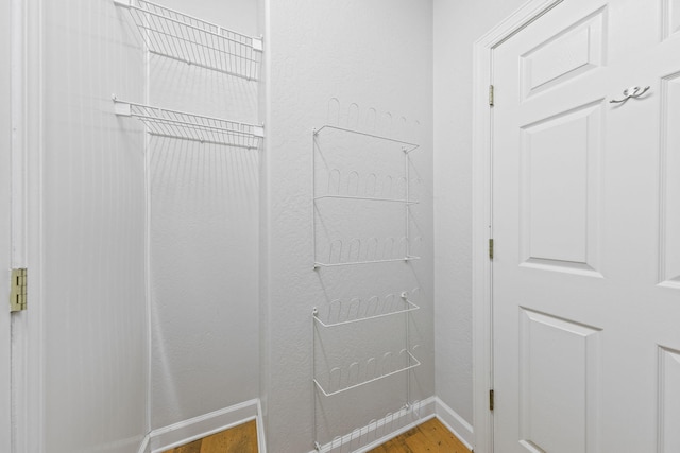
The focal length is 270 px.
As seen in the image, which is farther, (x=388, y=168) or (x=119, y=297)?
(x=388, y=168)

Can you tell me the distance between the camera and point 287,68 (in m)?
1.22

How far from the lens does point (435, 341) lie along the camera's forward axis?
1642mm

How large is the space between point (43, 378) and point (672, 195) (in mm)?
1728

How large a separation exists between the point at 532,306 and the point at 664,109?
2.59 ft

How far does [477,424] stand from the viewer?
1.36 metres

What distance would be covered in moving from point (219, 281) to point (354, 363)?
0.88m

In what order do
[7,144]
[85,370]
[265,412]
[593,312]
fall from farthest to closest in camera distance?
1. [265,412]
2. [593,312]
3. [85,370]
4. [7,144]

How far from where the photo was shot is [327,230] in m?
1.33

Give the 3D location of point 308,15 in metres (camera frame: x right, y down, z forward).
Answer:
(-0.15, -1.01, 1.27)

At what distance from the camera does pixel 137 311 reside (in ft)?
4.06

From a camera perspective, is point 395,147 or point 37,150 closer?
point 37,150

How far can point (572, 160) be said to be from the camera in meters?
1.01

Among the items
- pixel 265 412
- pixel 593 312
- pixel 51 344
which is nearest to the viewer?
pixel 51 344

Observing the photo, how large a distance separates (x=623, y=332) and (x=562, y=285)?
0.69 feet

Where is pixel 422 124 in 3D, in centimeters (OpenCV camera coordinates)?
(50, -62, 160)

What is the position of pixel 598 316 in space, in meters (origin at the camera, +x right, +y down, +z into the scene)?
(0.92, 0.32, 0.95)

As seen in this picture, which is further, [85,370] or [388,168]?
[388,168]

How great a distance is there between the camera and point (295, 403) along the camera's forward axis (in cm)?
124

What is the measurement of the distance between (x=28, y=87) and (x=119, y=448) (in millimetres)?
1235

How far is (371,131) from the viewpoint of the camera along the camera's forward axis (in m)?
1.45

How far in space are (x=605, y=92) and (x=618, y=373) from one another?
972 mm

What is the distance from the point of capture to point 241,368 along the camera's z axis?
5.25 ft
